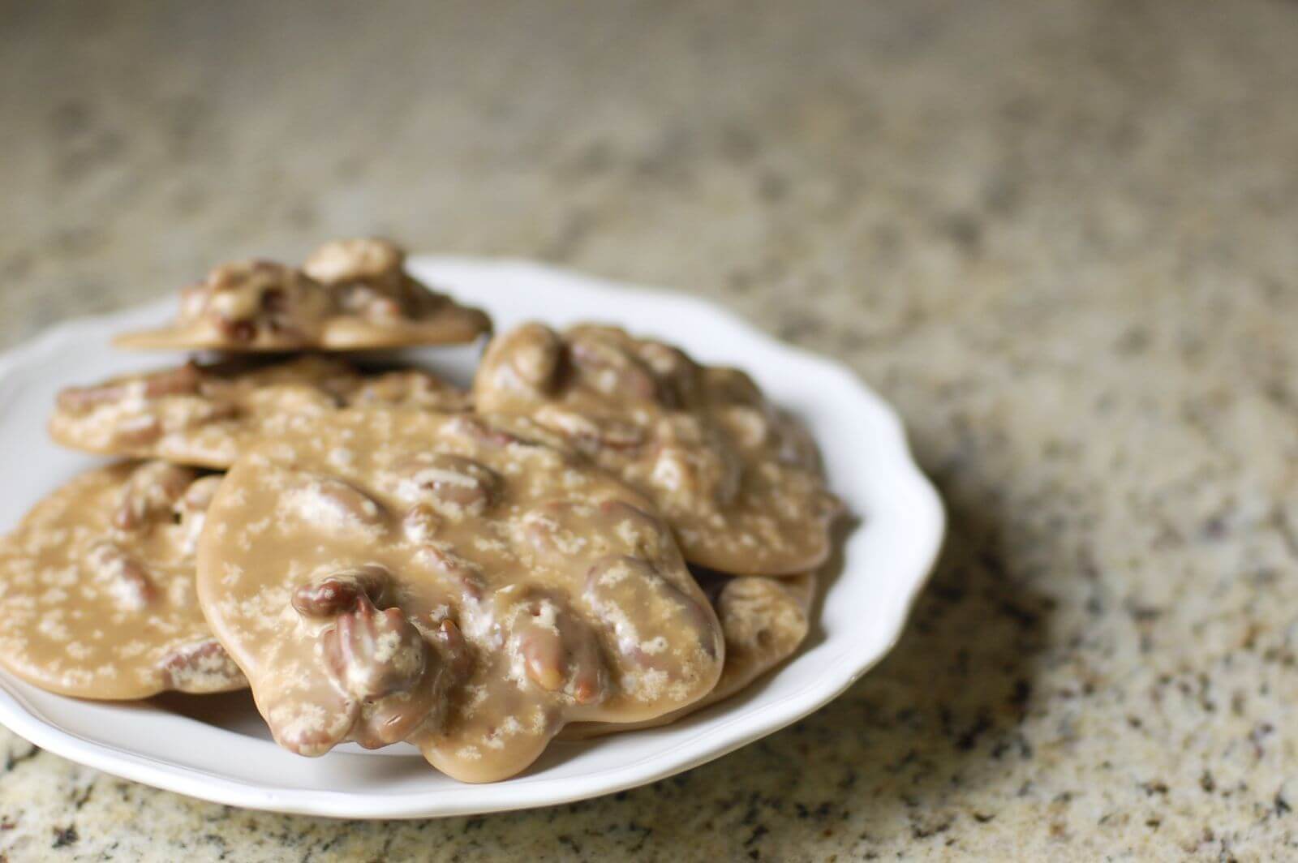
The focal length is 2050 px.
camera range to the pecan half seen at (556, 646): 321 millimetres
